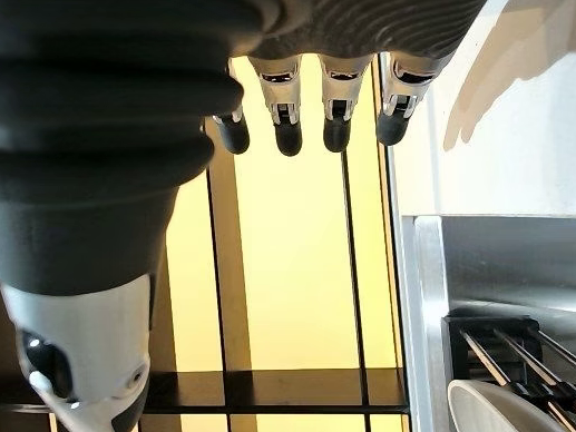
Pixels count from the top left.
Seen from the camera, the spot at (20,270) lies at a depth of 6.0 cm.
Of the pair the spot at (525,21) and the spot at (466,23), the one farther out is the spot at (525,21).
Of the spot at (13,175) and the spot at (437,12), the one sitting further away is the spot at (437,12).
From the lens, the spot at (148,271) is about 7.1 cm away.
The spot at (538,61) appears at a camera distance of 13.5 cm.
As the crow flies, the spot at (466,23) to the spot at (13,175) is 9.4 cm.
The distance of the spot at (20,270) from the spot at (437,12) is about 9.5 cm.
